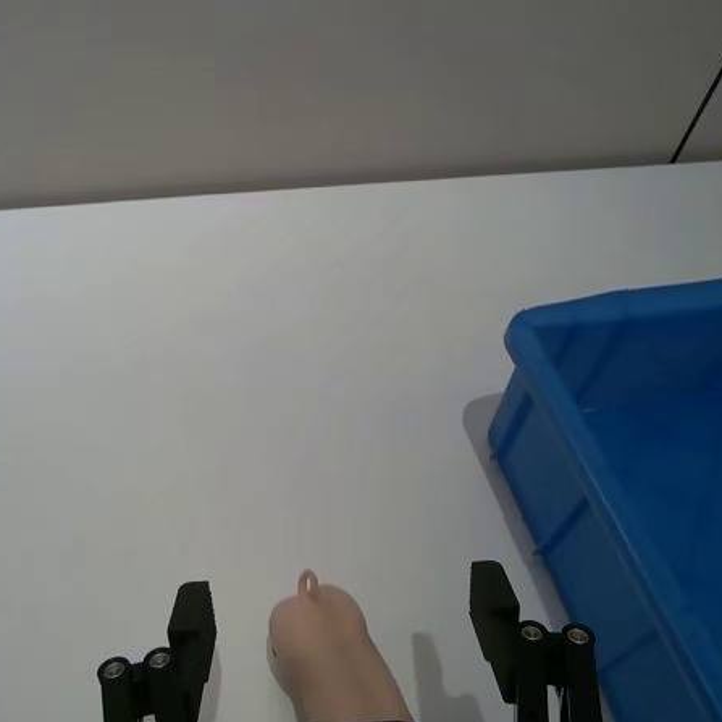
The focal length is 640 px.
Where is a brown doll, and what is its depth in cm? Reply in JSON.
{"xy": [330, 669], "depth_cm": 19.8}
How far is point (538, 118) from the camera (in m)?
0.39
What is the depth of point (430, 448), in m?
0.28
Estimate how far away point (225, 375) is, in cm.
28.8
